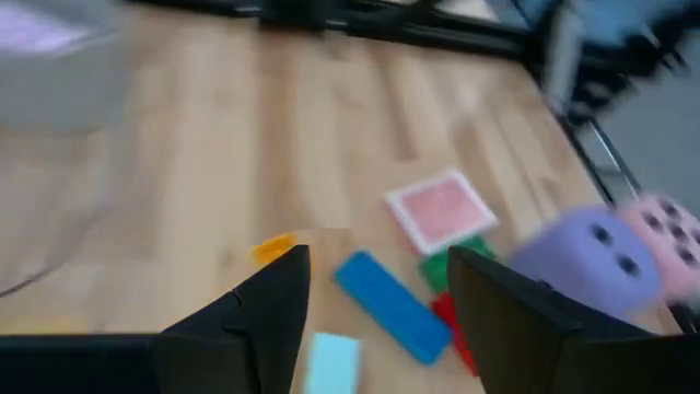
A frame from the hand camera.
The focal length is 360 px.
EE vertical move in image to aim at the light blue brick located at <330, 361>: down
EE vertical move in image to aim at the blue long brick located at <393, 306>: down
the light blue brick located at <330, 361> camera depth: 234 millimetres
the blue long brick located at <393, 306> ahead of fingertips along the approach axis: 131 millimetres
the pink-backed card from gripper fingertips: 229 millimetres
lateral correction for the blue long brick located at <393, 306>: right
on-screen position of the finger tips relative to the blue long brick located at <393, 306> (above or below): above
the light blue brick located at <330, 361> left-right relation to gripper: left
